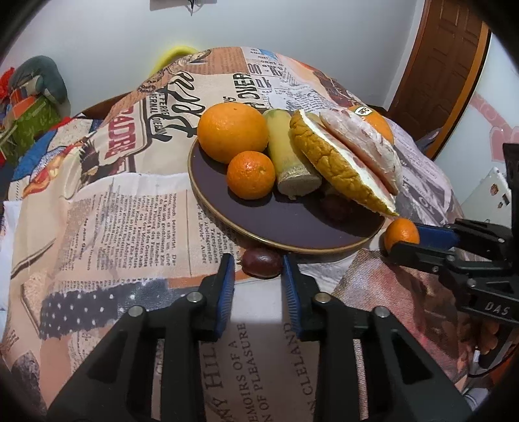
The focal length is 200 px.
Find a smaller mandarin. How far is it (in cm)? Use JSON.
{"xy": [251, 173], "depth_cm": 13.7}
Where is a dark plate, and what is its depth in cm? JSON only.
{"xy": [296, 226], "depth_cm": 14.4}
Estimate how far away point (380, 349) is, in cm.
4.6
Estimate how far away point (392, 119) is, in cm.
173.9
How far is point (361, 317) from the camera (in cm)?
6.6
